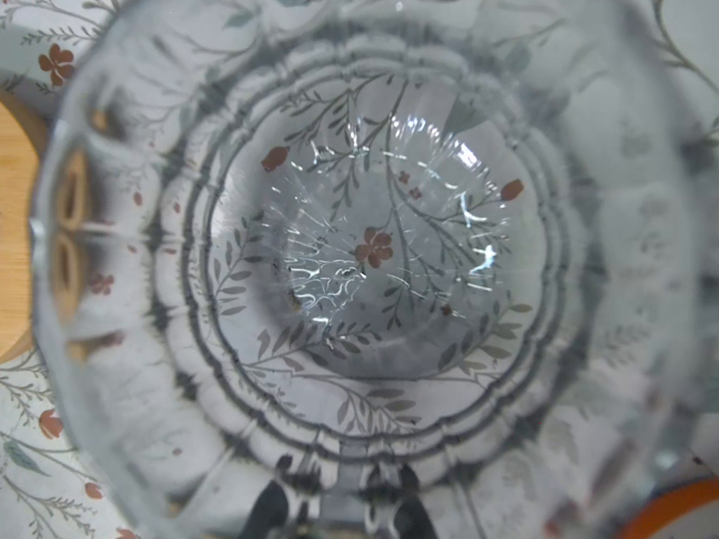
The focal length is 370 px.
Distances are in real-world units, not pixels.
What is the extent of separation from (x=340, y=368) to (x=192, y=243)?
2.80 inches

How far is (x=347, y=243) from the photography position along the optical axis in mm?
135

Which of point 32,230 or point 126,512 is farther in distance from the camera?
point 126,512

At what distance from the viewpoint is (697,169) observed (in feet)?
0.414

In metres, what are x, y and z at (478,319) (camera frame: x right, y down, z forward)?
(0.042, 0.017, 0.134)

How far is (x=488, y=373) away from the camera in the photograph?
134mm

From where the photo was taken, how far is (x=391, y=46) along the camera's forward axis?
0.427 ft

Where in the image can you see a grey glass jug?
(375, 240)

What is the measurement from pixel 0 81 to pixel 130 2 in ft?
0.204

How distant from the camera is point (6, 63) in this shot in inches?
5.49

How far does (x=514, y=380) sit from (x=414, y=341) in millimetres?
38

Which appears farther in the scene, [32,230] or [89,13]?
[89,13]

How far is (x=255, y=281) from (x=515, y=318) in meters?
0.095

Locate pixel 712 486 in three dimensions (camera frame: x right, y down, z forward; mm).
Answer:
(116, 67, 126)

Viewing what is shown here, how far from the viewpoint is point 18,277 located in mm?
116

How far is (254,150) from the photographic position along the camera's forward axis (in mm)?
135

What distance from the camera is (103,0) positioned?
0.135 metres

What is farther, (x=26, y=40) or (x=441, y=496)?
(x=26, y=40)
